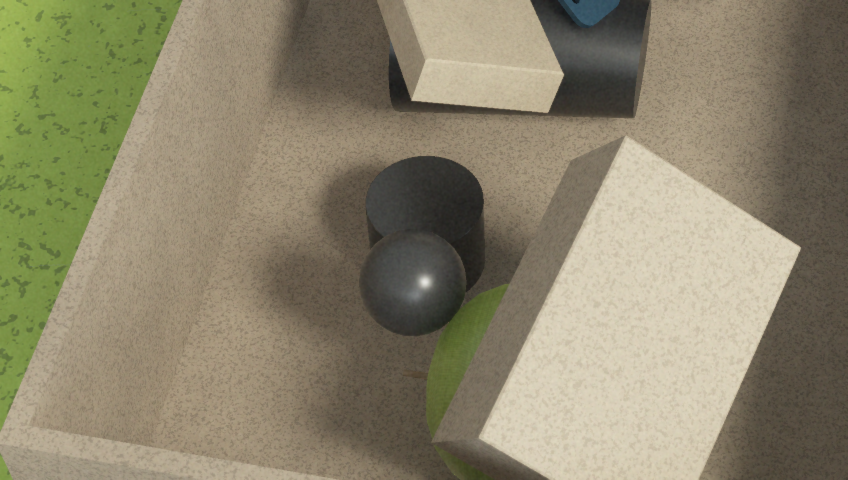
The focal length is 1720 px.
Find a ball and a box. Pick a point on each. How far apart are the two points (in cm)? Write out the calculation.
Ball: at (412, 282), depth ≈ 61.7 cm
Box: at (619, 328), depth ≈ 55.8 cm
Offset in the image plane ≈ 6.9 cm
Depth offset = 61.7 - 55.8 = 5.9 cm
Total distance = √(offset in the image plane² + depth offset²) = √(6.9² + 5.9²) = 9.1 cm
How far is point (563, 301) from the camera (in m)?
0.553
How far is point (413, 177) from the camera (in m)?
0.707
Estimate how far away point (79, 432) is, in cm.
60.0
